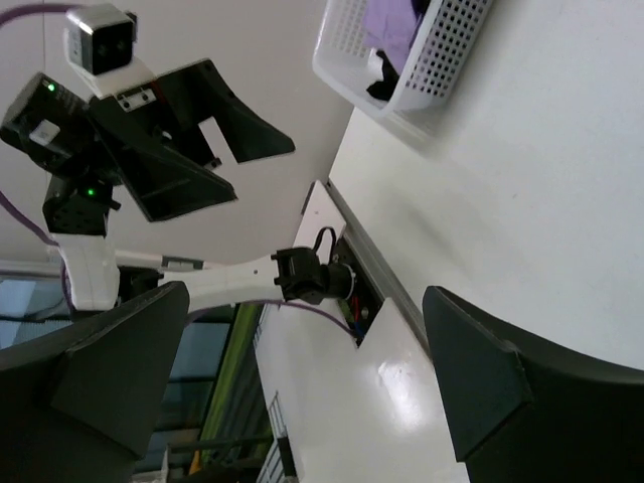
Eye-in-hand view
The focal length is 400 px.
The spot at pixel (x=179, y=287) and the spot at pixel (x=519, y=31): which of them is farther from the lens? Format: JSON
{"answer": "spot at pixel (x=519, y=31)"}
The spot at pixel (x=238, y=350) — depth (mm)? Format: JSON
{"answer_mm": 3850}
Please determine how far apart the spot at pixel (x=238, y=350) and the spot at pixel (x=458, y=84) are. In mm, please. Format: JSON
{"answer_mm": 3679}
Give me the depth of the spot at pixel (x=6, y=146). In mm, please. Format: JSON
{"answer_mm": 715}
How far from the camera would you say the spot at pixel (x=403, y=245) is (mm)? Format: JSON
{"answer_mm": 611}
